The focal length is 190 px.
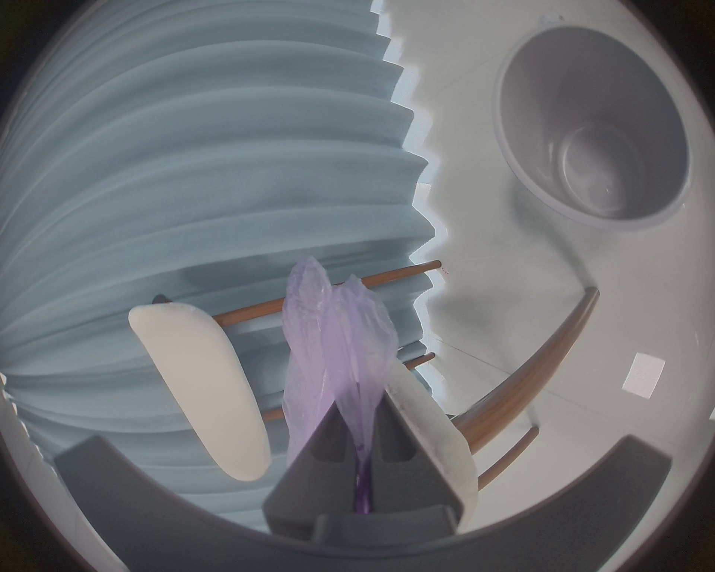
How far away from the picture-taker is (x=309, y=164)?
0.381 meters

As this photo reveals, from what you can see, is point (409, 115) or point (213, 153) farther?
point (409, 115)

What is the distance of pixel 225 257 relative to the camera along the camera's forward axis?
33.2cm

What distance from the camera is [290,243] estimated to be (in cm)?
38.4

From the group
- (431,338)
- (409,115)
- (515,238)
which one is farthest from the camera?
(431,338)

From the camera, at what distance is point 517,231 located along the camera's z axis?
0.338 m

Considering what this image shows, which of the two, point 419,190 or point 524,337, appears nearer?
point 524,337

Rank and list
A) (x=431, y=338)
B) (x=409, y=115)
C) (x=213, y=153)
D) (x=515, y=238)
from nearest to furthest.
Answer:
(x=213, y=153)
(x=515, y=238)
(x=409, y=115)
(x=431, y=338)

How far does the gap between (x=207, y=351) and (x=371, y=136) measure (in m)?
0.676

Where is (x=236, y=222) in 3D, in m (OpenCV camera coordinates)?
(-0.279, -0.148, 0.387)

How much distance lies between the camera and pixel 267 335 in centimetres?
48.6

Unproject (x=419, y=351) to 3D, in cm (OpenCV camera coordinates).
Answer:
(22.6, 23.6, 66.1)

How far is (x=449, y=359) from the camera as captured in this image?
1.973ft

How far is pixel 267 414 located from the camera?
0.430m

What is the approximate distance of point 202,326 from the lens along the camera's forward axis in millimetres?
270

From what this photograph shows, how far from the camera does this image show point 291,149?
0.340 meters

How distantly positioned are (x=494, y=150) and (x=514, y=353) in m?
0.492

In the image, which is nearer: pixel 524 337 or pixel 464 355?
pixel 524 337

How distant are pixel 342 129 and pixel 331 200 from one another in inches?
8.40

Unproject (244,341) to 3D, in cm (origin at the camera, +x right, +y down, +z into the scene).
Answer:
(-30.1, 14.7, 46.0)

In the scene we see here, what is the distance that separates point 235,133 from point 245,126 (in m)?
0.030

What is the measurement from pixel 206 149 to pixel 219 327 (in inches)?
16.95

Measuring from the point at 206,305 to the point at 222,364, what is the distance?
150 millimetres
